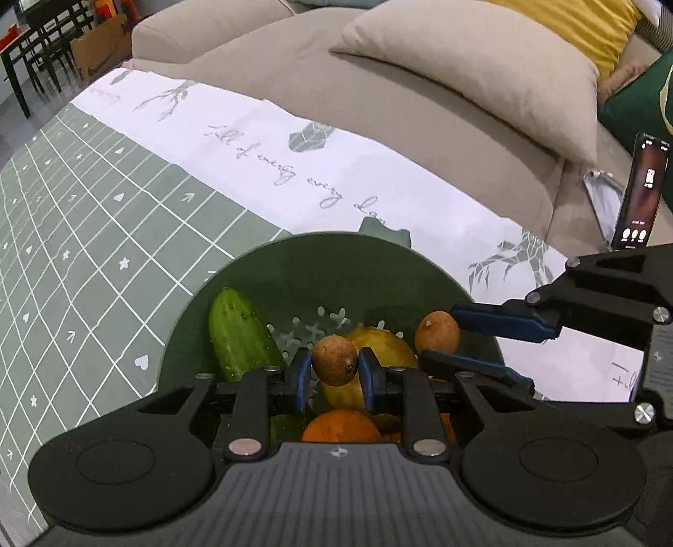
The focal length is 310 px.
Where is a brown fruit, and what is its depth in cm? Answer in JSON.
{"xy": [335, 356], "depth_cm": 14.6}
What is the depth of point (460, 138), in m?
0.35
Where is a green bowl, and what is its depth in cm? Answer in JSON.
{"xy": [311, 285], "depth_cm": 21.7}
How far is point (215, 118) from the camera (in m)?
0.36
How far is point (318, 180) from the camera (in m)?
0.31
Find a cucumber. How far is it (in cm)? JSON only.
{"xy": [244, 344], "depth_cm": 16.5}
